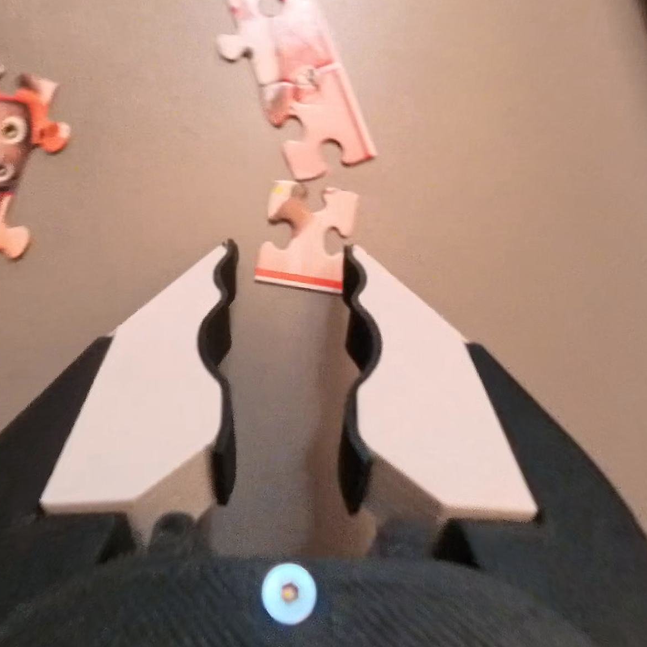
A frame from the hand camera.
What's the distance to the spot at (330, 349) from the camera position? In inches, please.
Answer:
6.5 inches
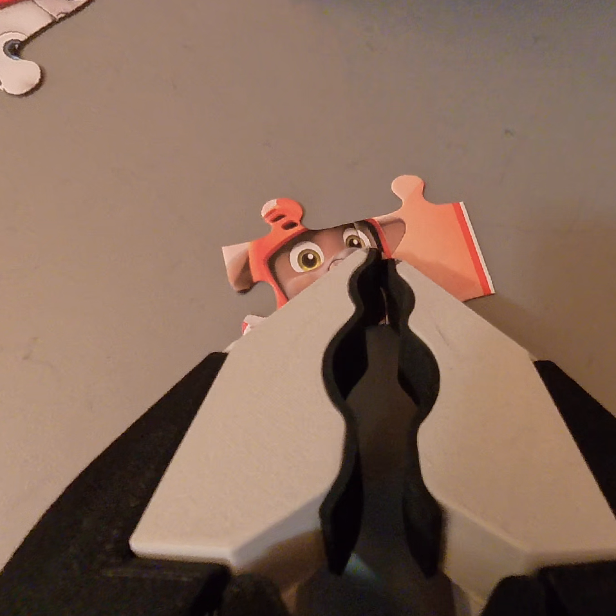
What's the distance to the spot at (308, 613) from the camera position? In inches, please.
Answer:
5.1 inches
